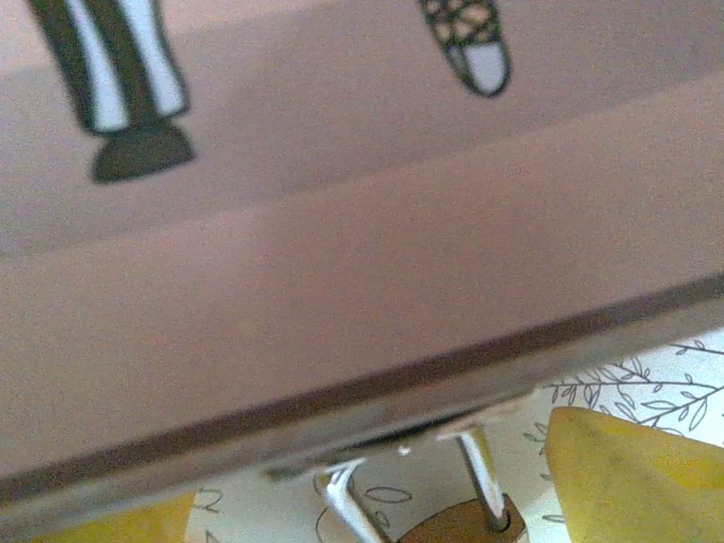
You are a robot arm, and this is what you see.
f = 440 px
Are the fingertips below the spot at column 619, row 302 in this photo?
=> yes
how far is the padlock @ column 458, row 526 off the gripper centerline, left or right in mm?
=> right 20 millimetres
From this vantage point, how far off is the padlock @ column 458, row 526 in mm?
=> 103 millimetres
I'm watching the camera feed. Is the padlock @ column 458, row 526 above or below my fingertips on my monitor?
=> below
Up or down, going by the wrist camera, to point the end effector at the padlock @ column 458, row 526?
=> down
